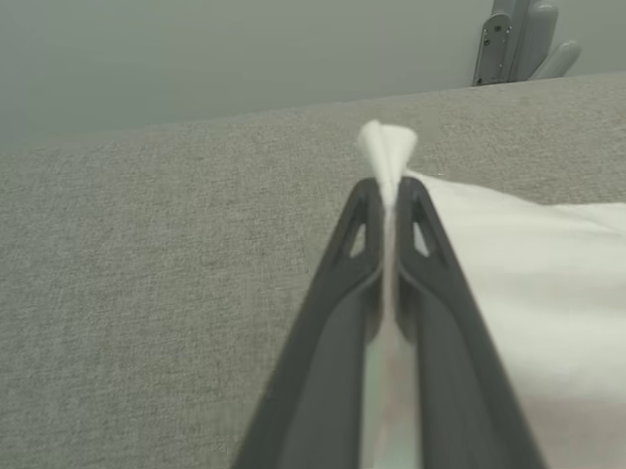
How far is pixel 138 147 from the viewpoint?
0.257 m

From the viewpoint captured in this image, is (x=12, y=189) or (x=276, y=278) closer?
(x=276, y=278)

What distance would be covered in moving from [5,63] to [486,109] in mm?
503

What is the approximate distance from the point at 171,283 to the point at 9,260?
7.0 cm

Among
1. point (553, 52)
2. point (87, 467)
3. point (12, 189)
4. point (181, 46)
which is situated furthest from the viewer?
point (553, 52)

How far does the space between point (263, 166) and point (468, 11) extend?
0.425m

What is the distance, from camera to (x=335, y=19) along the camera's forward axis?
0.525 metres

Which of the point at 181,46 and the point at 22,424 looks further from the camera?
the point at 181,46

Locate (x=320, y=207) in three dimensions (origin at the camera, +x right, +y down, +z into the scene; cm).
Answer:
(0.3, -1.2, 21.6)

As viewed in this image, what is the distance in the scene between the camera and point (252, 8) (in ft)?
1.661

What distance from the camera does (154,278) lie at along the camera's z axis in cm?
20.1

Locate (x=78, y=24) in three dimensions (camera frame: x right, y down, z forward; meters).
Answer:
(-0.235, -0.211, 0.501)

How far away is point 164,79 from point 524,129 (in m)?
0.440

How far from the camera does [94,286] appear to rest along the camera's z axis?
7.94 inches

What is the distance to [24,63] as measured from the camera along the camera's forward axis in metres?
0.527

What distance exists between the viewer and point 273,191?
0.225 meters

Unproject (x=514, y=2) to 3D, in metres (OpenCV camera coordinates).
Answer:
(0.237, -0.273, 0.534)

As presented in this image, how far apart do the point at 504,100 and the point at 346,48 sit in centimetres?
33.3

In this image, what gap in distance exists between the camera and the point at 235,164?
240 millimetres

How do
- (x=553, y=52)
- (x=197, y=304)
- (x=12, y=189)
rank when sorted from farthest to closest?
1. (x=553, y=52)
2. (x=12, y=189)
3. (x=197, y=304)

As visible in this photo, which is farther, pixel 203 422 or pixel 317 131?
pixel 317 131

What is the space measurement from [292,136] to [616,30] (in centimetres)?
56.8

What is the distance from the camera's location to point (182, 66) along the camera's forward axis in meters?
0.551
